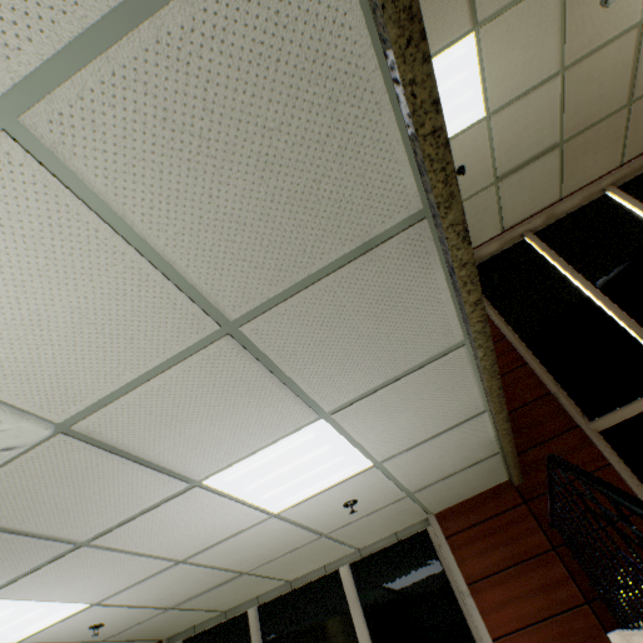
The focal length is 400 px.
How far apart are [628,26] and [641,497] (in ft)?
17.8

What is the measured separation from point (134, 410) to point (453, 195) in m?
1.78

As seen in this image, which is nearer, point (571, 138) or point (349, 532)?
point (349, 532)

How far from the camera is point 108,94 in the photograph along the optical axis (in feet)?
3.79

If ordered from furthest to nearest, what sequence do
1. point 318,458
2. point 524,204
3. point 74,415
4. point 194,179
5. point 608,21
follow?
1. point 524,204
2. point 608,21
3. point 318,458
4. point 74,415
5. point 194,179

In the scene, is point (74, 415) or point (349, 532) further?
point (349, 532)

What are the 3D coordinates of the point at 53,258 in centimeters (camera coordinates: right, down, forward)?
(-91, -21, 140)

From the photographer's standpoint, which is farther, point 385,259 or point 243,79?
point 385,259

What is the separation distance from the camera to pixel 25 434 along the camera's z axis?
1.85m

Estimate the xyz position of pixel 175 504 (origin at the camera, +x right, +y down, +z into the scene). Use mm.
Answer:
(-1024, 1304, 2758)

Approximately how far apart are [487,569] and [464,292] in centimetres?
366

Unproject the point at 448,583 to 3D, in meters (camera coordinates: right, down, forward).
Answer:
(1.44, 2.97, 4.26)

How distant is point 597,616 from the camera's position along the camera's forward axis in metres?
3.46

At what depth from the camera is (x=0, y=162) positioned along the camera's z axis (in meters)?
1.19

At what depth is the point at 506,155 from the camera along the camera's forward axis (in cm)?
572

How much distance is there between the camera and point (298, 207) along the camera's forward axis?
1.52 m

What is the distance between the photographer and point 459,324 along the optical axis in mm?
2270

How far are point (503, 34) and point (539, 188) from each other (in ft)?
7.75

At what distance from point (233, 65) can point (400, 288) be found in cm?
113

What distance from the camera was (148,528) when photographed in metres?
2.88

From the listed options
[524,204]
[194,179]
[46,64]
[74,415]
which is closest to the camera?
[46,64]

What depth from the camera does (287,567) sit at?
4431 mm

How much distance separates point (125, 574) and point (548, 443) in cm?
456
